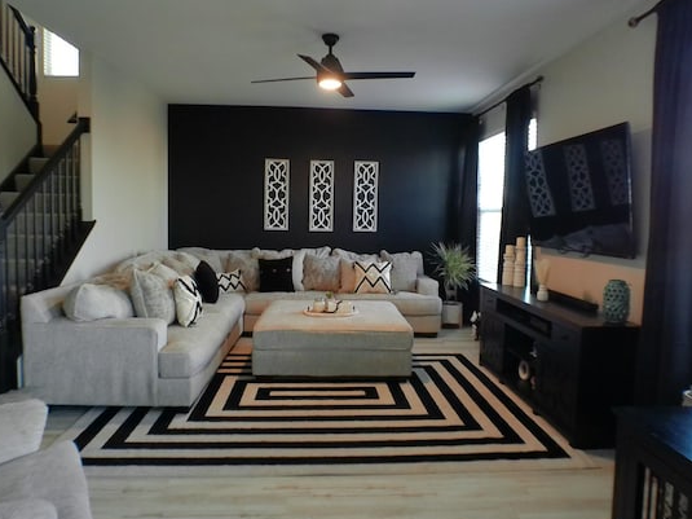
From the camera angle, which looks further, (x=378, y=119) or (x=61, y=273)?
(x=378, y=119)

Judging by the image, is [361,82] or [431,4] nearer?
[431,4]

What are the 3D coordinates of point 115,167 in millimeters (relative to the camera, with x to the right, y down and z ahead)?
(-2296, -920, 4551)

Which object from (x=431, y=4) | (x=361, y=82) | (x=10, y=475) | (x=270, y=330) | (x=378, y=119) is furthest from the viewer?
(x=378, y=119)

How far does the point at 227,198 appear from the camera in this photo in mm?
6178

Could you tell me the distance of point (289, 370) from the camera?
372 centimetres

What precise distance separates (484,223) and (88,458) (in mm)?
4715

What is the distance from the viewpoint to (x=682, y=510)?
1269mm

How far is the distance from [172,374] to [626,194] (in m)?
3.22

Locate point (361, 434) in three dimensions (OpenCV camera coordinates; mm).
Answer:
(101, 1105, 2900)

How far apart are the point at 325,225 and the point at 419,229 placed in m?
1.33

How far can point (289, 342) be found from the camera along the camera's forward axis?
12.1 ft

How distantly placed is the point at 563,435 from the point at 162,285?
309 cm

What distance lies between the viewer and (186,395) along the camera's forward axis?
3.11 metres

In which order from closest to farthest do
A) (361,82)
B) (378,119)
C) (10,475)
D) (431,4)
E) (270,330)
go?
(10,475)
(431,4)
(270,330)
(361,82)
(378,119)

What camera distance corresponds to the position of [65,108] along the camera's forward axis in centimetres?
564

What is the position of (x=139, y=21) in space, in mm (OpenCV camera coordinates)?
(-1530, -1764, 3343)

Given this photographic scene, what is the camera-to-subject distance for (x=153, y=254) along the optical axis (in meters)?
4.95

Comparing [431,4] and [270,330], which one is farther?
[270,330]

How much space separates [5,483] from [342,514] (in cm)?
134

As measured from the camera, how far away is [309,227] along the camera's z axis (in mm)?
6248

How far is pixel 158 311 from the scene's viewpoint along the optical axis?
3.54 metres

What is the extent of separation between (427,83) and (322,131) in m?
1.84
